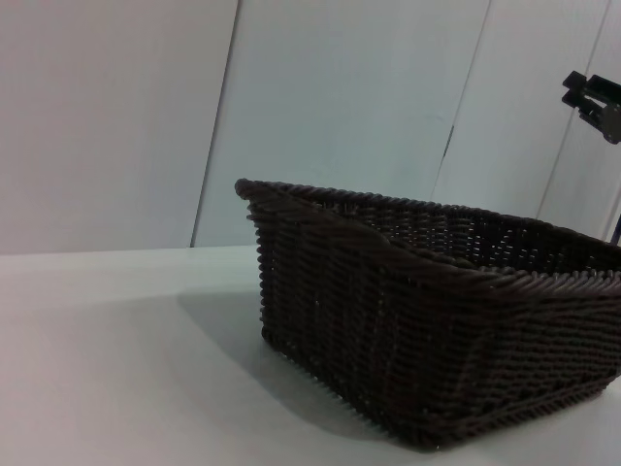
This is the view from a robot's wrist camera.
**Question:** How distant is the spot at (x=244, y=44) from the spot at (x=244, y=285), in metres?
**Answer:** 0.269 metres

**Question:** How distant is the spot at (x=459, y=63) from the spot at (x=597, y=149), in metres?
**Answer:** 0.571 metres

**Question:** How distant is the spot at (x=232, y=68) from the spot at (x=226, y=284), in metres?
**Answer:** 0.243 metres

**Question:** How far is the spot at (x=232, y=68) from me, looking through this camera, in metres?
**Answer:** 0.666 metres

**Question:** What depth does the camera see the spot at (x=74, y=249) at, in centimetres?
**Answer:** 64.8 centimetres

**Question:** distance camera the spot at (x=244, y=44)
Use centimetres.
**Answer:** 65.6 centimetres

